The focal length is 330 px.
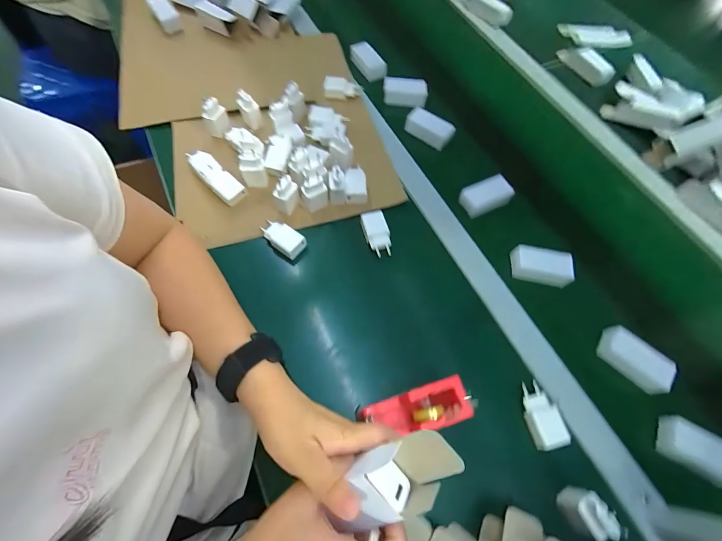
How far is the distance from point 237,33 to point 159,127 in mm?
319

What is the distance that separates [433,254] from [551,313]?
428 mm

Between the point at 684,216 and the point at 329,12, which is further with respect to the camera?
the point at 329,12

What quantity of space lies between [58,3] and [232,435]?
1.27 m

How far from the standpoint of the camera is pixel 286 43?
789 mm

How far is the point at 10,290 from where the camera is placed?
0.14m

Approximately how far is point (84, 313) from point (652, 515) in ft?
2.12

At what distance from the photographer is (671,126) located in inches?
26.60

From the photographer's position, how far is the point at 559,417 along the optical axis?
1.444 feet

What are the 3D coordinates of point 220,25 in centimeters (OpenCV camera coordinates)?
(-32.8, -57.4, 76.6)

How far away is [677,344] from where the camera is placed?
663mm

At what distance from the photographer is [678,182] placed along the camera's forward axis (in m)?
0.67

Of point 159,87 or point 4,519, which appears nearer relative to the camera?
point 4,519

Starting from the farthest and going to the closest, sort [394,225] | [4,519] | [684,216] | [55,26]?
[55,26] > [684,216] > [394,225] > [4,519]

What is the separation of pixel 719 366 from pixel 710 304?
0.12 metres

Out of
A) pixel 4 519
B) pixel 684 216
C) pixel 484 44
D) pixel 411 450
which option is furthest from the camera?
pixel 484 44

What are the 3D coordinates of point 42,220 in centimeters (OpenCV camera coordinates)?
(-15.3, -2.4, 15.7)

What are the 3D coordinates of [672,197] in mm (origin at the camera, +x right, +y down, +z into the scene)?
(624, -146, 655)

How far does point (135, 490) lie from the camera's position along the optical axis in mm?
189

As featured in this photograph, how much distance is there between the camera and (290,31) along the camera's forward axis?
784 millimetres

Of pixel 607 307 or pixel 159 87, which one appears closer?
pixel 607 307

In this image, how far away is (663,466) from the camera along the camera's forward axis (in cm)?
63.4

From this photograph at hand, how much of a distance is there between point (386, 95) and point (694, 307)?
0.76m
